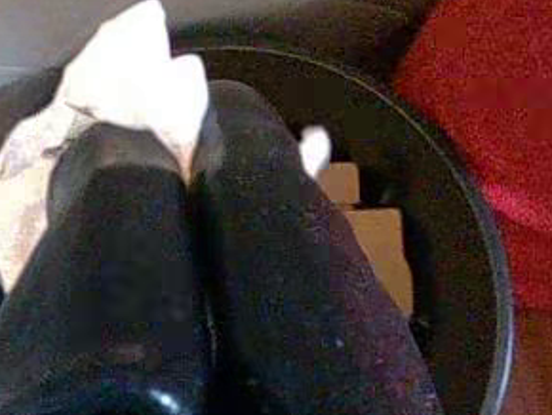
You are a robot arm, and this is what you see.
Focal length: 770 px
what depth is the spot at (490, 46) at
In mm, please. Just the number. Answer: 350
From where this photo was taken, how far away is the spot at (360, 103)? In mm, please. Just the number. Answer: 435
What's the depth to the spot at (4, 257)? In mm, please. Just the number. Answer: 104
